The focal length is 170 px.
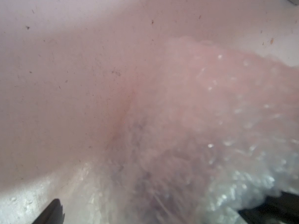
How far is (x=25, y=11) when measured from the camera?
0.086 metres

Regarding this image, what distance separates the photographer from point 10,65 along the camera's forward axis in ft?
0.277

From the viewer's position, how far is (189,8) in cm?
15.9

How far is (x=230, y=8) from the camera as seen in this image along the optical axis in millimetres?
192

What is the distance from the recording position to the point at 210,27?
178 millimetres

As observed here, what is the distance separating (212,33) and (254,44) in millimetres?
75

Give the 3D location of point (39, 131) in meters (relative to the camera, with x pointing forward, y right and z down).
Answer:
(0.098, -0.073, 0.012)

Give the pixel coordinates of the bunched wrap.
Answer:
(199, 128)

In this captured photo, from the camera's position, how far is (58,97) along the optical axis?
0.335ft

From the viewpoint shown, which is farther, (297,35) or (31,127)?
(297,35)

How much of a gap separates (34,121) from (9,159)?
28 millimetres

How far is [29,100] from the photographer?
0.092 metres

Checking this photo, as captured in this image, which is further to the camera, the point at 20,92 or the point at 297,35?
the point at 297,35

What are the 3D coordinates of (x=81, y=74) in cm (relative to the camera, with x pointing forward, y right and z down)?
(10.9, -4.8, -2.5)

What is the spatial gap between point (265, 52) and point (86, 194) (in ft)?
0.843

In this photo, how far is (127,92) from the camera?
132mm

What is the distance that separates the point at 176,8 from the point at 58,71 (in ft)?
0.365
